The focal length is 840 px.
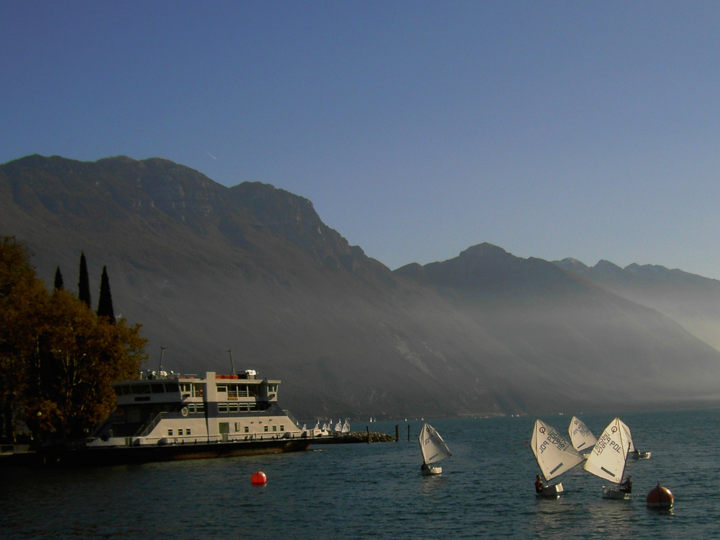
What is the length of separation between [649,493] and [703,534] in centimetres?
885

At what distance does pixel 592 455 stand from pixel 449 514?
11.2 m

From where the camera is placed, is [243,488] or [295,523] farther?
[243,488]

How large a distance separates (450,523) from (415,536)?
170 inches

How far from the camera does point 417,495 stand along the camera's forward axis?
199 feet

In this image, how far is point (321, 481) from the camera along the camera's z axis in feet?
240

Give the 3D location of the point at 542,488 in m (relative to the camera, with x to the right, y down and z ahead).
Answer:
(12.29, 14.73, 56.49)

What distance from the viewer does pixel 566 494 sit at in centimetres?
5727

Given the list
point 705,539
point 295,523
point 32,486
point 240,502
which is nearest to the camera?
point 705,539

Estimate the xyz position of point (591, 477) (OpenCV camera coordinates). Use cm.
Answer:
(1855, 1663, 6721)

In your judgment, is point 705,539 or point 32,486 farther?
point 32,486

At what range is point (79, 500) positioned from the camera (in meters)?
60.3

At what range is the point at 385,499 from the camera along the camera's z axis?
5962 centimetres

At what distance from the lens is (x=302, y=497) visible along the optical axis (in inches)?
2427

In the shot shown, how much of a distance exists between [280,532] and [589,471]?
21.7 meters

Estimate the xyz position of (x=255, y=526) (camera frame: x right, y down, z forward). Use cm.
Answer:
(-598, 1470, 4802)

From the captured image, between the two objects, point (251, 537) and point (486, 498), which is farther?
point (486, 498)

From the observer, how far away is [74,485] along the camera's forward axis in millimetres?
70439

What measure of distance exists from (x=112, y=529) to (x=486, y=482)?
3247cm

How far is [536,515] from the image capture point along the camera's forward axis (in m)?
49.1

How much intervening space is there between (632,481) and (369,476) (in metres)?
24.0

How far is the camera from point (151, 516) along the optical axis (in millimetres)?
51566

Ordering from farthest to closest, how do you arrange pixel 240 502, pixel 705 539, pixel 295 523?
pixel 240 502 > pixel 295 523 > pixel 705 539
